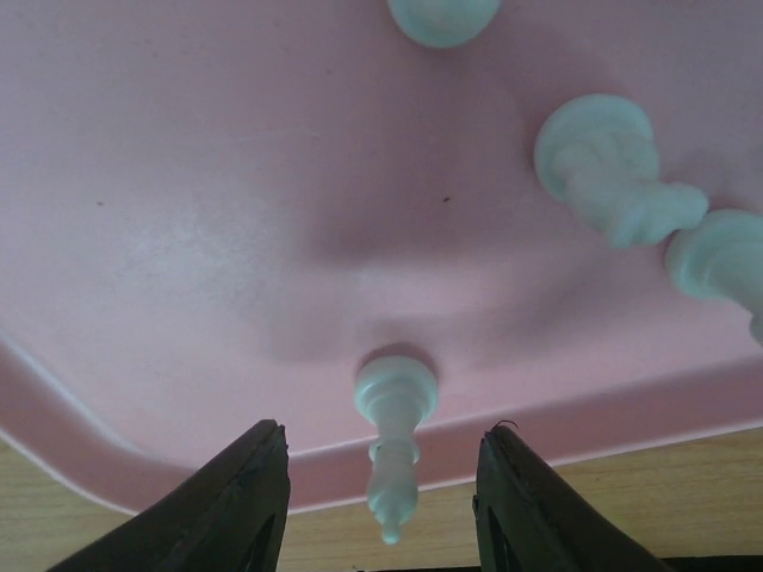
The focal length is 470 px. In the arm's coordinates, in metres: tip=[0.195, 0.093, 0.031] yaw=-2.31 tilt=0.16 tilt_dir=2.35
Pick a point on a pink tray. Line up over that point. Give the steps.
Pink tray: at (258, 193)
Where the gripper would land: (387, 450)
Error right in the picture ~ -0.024 m
Error up in the picture ~ 0.047 m
Picture right, in the arm's axes = (cos(yaw), sin(yaw)) = (cos(-2.31), sin(-2.31)) = (-0.674, -0.739)
Picture up, in the arm's axes = (-sin(yaw), cos(yaw)) = (0.739, -0.674)
Move = error right * picture right + error up * picture up = -0.024 * (-0.674, -0.739) + 0.047 * (0.739, -0.674) = (0.051, -0.014) m
Goal = tip + move = (0.195, 0.093) + (0.051, -0.014) = (0.246, 0.079) m
Length of the move = sqrt(0.051**2 + (-0.014)**2) = 0.053 m
Lined up already (within 0.02 m)? 0.053 >= 0.02, so no
